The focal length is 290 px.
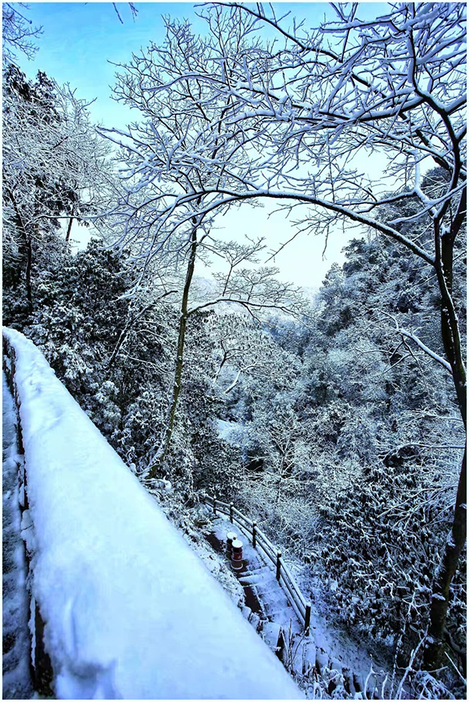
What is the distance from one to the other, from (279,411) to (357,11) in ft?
42.7

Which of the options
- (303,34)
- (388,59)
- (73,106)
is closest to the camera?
(388,59)

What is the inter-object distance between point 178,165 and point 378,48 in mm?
1521

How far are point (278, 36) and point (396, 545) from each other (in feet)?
21.4

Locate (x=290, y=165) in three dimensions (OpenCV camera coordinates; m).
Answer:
(0.45, -1.51, 2.37)

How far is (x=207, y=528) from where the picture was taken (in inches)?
285

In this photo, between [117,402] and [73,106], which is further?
[73,106]

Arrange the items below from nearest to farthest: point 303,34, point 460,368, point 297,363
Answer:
1. point 303,34
2. point 460,368
3. point 297,363

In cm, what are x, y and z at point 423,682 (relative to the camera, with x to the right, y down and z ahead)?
(179, 314, 277)

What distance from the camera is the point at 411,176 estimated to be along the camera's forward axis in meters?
2.99

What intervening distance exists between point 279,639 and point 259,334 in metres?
7.75

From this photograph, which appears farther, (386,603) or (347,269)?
(347,269)

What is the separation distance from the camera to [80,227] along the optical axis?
39.4 ft

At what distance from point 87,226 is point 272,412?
11.2m

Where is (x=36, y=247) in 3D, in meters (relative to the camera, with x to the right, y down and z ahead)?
(-7.18, -3.76, 10.59)

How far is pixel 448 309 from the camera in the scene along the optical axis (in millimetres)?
2842

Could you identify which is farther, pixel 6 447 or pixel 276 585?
pixel 276 585

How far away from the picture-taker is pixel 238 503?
36.7ft

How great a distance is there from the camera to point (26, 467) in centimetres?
168

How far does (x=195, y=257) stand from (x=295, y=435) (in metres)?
10.1

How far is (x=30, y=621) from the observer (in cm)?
109

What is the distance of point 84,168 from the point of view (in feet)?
29.7

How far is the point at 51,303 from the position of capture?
23.9ft
